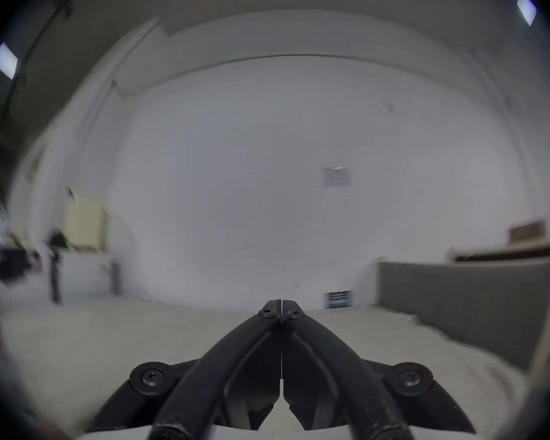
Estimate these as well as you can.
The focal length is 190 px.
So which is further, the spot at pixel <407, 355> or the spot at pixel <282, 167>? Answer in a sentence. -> I'd go with the spot at pixel <282, 167>.
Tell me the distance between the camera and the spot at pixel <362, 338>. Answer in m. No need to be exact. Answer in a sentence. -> It's 0.7 m away.
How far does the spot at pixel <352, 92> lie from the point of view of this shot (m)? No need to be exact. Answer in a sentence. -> I'd estimate 1.6 m.
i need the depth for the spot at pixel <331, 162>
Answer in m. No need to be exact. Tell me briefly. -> Estimated at 1.4 m.
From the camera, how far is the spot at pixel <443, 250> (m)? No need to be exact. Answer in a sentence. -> The spot at pixel <443, 250> sits about 1.2 m away.
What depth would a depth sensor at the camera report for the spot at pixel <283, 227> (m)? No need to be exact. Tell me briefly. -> 1.3 m from the camera.
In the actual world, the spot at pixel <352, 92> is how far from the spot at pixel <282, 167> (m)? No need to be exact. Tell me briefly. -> 1.2 m or so.
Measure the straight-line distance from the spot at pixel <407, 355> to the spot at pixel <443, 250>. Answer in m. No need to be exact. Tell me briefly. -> ~1.3 m
